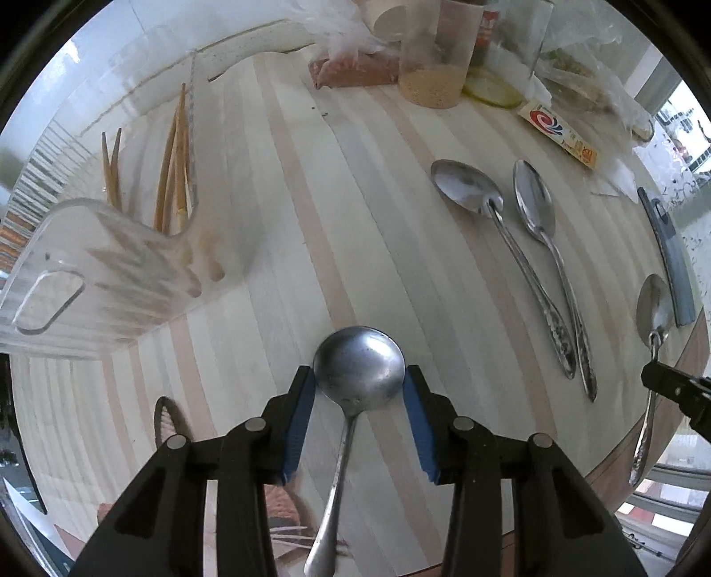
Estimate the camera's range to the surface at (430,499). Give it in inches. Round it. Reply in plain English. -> The camera sees the surface at (430,499) at a depth of 5 in.
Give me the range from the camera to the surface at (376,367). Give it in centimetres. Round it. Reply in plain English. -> The camera sees the surface at (376,367) at a depth of 13 cm.
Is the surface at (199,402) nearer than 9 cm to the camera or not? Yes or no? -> No.
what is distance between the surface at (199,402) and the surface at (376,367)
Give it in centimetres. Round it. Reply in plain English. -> In the real scene, the surface at (199,402) and the surface at (376,367) are separated by 11 cm, point to point.
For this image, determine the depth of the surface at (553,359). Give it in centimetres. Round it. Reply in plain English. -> The surface at (553,359) has a depth from the camera of 14 cm.
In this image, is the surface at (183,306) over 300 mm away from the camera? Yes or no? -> No.
